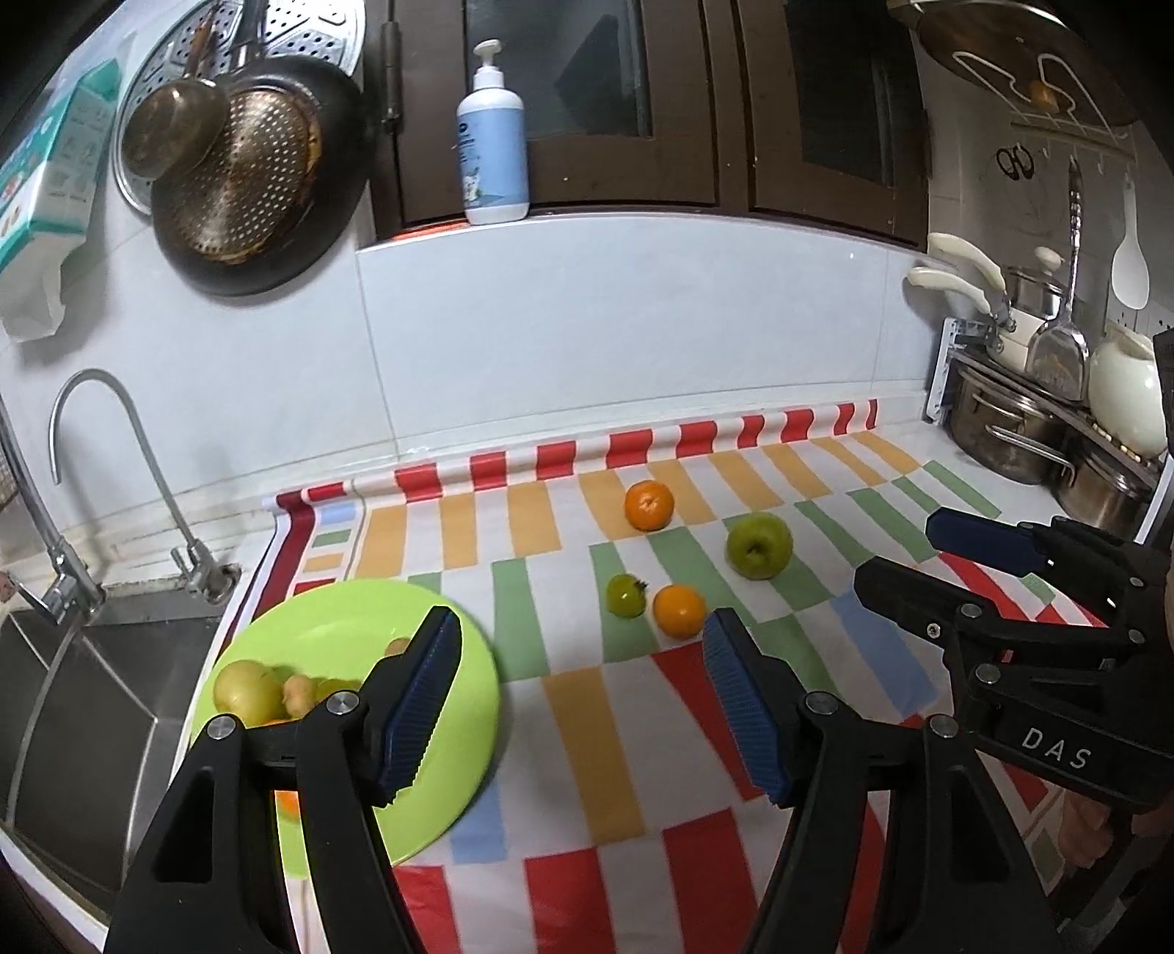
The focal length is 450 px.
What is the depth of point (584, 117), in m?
0.340
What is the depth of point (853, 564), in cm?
31.5
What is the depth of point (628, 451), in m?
0.453
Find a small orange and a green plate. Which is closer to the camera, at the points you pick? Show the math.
Small orange: pixel (646, 501), depth: about 35.7 cm
Green plate: pixel (336, 630), depth: about 28.0 cm
Compare the depths: 28.0 < 35.7
Closer: green plate
